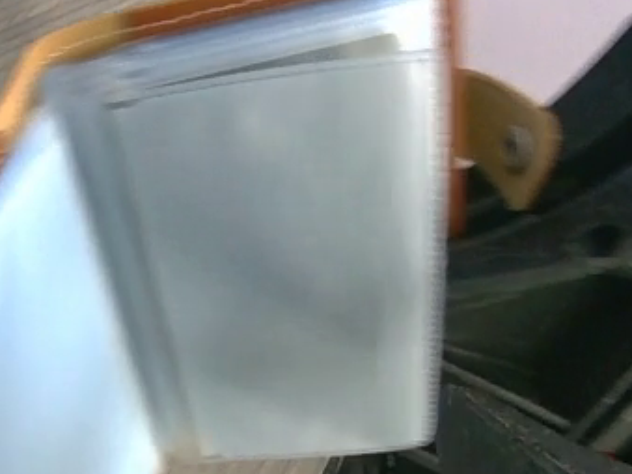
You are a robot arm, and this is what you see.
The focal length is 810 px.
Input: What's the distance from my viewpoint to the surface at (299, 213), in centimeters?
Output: ~11.6 cm
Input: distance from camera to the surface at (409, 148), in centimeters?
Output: ~11.4 cm
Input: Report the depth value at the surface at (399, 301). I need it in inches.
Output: ~5.0 in
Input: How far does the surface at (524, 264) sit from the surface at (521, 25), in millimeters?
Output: ~560 mm
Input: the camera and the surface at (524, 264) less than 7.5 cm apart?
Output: no
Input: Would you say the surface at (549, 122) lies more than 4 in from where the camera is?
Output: yes
